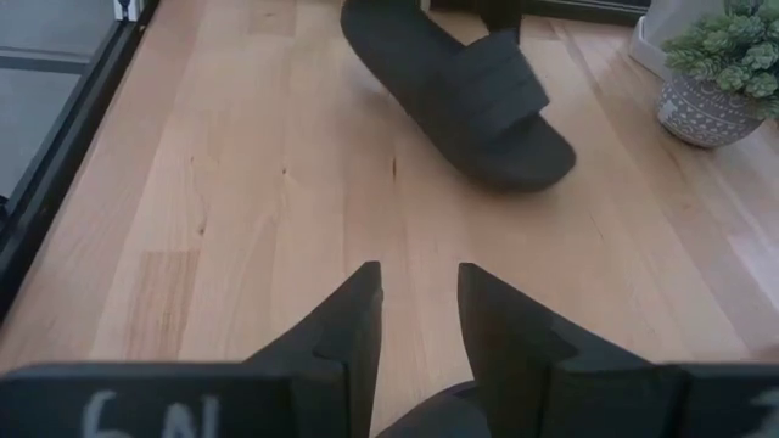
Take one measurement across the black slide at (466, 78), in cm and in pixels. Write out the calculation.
Real span ~ 9.8 cm
Opposite edges: (416, 122), (515, 37)
Span in pixels = sqrt((515 - 416)**2 + (122 - 37)**2) = 130 px
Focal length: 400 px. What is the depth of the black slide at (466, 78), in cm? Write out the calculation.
Distance from the camera = focal length * real span / span in pixels = 400 * 9.8 / 130 = 30.2 cm
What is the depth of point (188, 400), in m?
0.035
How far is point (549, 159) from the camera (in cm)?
31.7
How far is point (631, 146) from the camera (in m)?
0.396
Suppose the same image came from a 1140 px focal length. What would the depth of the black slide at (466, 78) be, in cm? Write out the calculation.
Distance from the camera = focal length * real span / span in pixels = 1140 * 9.8 / 130 = 85.9 cm
